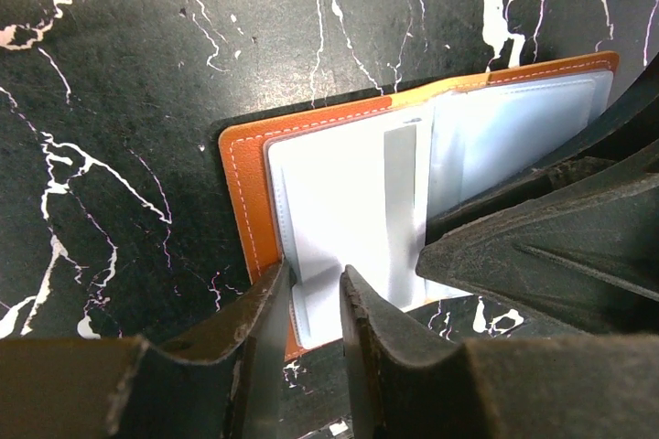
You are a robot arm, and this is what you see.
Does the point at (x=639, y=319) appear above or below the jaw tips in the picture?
below
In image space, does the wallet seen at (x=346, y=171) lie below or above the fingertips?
above
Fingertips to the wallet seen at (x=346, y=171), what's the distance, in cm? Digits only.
4.0
